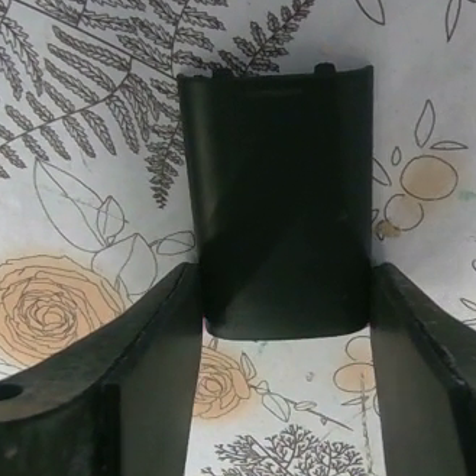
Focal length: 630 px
**Question:** To grasp the black battery cover located at 281,201, what opening width is needed in m? A rough figure will do.
**Answer:** Roughly 0.04 m.

**Question:** distance camera the black battery cover located at 281,201
Use m. A rough figure will do.
**Answer:** Approximately 0.13 m.

